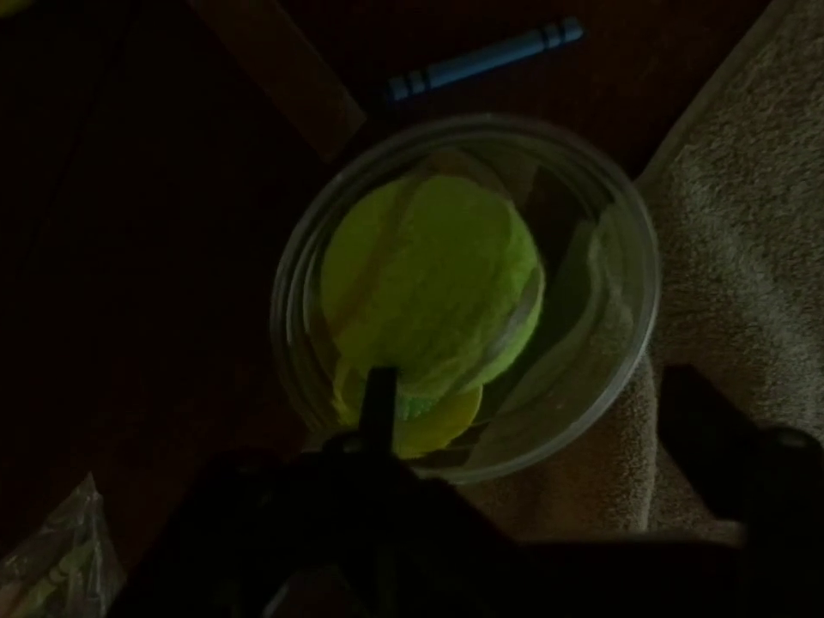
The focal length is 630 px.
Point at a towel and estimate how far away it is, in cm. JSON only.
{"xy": [801, 183], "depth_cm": 27.4}
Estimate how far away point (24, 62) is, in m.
0.207
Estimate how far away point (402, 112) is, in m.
0.235
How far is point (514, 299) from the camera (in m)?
0.159
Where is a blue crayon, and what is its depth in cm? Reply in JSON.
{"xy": [564, 31], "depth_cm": 23.1}
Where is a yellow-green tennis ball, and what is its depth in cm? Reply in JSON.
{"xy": [431, 284], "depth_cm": 15.8}
